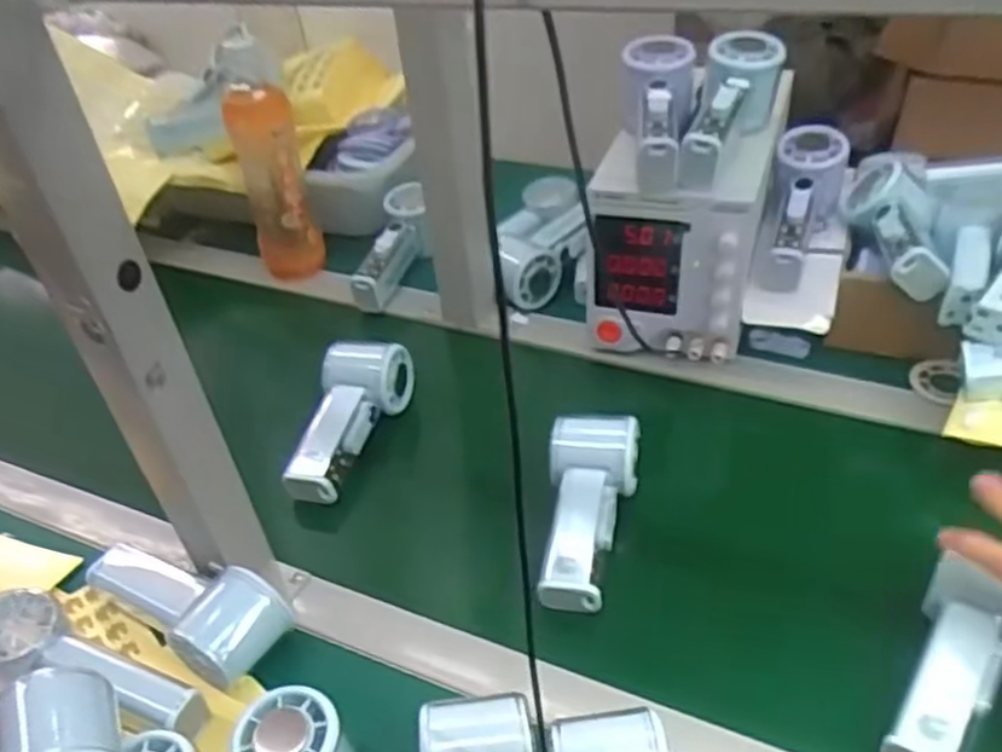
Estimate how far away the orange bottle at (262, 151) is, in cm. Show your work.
Edges: (238, 23), (302, 280)
Actual span ≈ 25.9 cm
Span in the image = √((302 - 238)² + (280 - 23)²) = 265 px
Focal length ≈ 850 px
Depth = focal length · actual span / span in the image = 850 · 25.9 / 265 = 83.1 cm
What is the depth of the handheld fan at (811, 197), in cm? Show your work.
Edges: (813, 124), (793, 291)
Actual span ≈ 13.9 cm
Span in the image = √((813 - 793)² + (291 - 124)²) = 168 px
Depth = focal length · actual span / span in the image = 850 · 13.9 / 168 = 70.3 cm
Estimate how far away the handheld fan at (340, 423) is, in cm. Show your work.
Edges: (379, 341), (322, 505)
Actual span ≈ 13.8 cm
Span in the image = √((379 - 322)² + (505 - 341)²) = 174 px
Depth = focal length · actual span / span in the image = 850 · 13.8 / 174 = 67.4 cm
